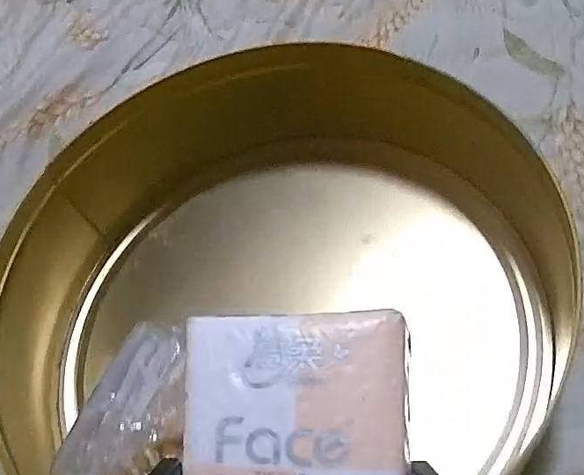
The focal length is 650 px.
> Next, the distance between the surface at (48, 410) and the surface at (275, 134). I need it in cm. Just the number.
20.1
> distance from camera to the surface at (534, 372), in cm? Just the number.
28.4
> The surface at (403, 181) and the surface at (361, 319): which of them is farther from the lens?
surface at (403, 181)
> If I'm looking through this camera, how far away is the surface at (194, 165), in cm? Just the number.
39.3
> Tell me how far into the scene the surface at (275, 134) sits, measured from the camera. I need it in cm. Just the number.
38.2
